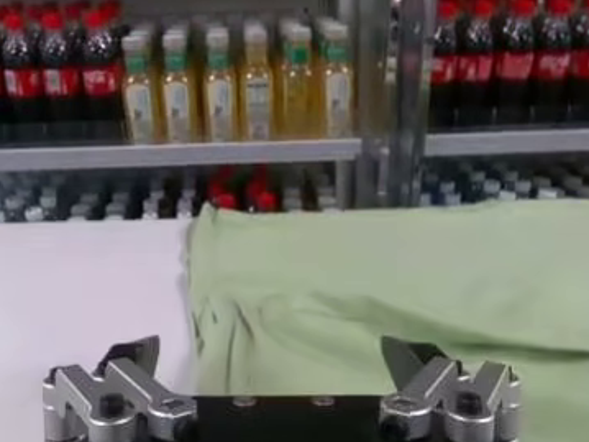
<question>At what distance from the camera does the point at (76, 278) appear? Report lengths in cm. Just the number.</question>
<answer>39.0</answer>
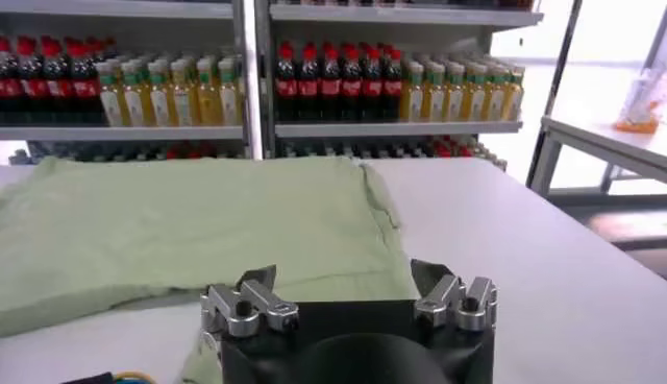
<question>At what distance from the camera does the point at (442, 151) appear? Report lengths in cm. Just the number.</question>
<answer>129.0</answer>
